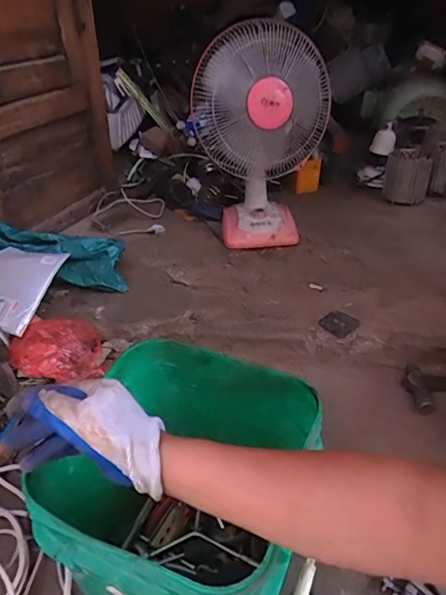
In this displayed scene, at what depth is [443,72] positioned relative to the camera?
200.0 cm

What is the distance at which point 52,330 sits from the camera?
1.138 metres

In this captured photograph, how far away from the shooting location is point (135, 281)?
1364 mm

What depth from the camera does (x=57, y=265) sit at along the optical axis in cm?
125.4

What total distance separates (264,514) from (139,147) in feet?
6.402

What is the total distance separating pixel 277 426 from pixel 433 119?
65.99 inches

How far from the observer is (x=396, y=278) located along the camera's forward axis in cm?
136.8

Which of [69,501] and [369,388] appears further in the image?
[369,388]

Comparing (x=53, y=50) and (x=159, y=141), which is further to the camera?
(x=159, y=141)

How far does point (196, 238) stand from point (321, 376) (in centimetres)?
68.6

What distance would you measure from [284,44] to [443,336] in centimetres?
91.7

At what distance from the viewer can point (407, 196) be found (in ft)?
6.040

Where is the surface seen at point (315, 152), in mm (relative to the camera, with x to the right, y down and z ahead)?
(361, -564, 1855)

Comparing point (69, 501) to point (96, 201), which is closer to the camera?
point (69, 501)

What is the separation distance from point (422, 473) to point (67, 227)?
1.538 m

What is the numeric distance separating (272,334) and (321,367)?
0.147m

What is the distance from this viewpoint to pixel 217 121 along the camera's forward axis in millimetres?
1381

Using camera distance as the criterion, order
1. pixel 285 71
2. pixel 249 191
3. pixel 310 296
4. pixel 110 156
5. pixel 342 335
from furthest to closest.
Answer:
pixel 110 156, pixel 249 191, pixel 285 71, pixel 310 296, pixel 342 335

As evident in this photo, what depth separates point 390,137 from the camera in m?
1.824

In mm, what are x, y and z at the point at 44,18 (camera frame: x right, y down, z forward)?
(-542, -845, 1442)

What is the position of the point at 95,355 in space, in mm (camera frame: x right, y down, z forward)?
(-315, 144, 1173)

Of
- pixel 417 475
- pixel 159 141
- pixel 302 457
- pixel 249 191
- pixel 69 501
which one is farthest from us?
pixel 159 141

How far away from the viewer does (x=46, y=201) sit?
1.594m
